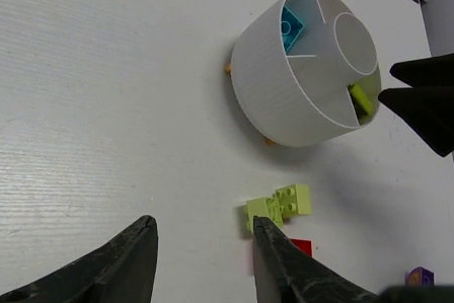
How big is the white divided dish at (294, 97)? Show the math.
Actual size ~ 14.2 cm
Opposite edges: (239, 102), (370, 37)
Apparent size = sqrt((370 - 239)**2 + (102 - 37)**2) = 146 px
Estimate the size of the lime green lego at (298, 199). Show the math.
Actual size ~ 3.2 cm
Opposite edges: (279, 203), (310, 197)
Apparent size = sqrt((310 - 279)**2 + (203 - 197)**2) = 32 px
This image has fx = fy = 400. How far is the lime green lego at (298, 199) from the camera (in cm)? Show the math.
Depth = focal length * actual size / apparent size = 400 * 3.2 / 32 = 40.0 cm
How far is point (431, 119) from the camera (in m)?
0.348
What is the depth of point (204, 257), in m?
0.360
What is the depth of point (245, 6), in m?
0.466
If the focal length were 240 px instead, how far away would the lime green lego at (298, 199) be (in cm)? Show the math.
Depth = focal length * actual size / apparent size = 240 * 3.2 / 32 = 24.0 cm
